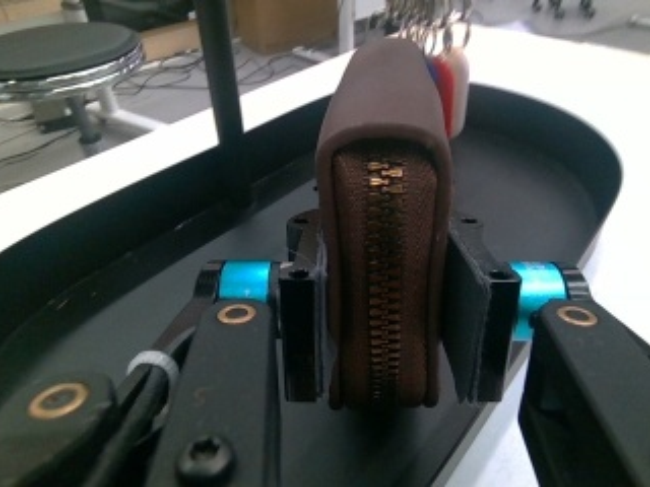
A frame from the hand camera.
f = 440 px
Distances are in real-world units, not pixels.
Question: Find the distance between pixel (149,82) and pixel (25,61).
Answer: 141.7cm

Question: What depth would a depth sensor at the camera report for pixel (263,108)?
Answer: 33.6cm

Question: In the actual world, pixel (82,218) is how far from pixel (443,201)?
Answer: 14.5cm

Question: What distance separates pixel (628,281) from the camera?
Answer: 17.2cm

Question: Quick one: pixel (443,201) nearer the lens than pixel (82,218)?
Answer: yes

Question: How far would I have to move to get from pixel (628,281) to pixel (303,29) in a straight line?
Answer: 244.5cm

